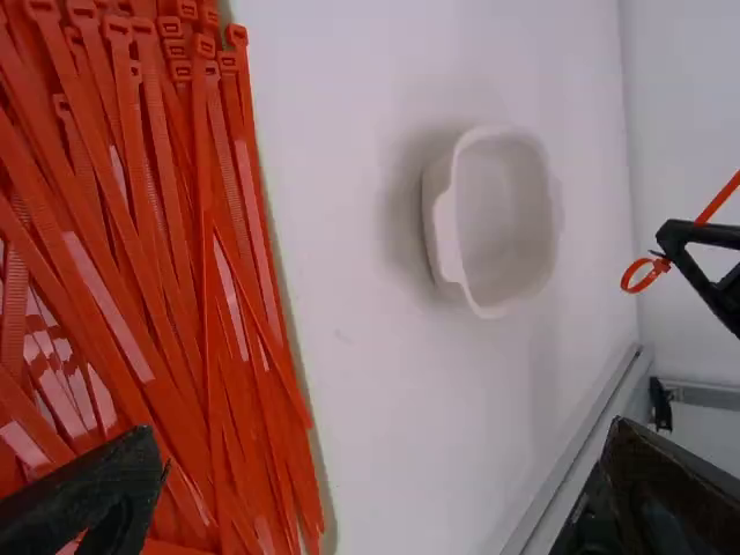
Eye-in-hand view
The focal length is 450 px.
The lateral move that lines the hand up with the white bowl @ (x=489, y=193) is 10.2 centimeters to the right.
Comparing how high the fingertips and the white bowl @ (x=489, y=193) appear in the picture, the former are lower.
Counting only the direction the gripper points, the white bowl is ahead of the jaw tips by 34.5 centimeters.
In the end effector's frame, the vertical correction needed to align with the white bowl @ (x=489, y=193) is 3.9 centimeters down.
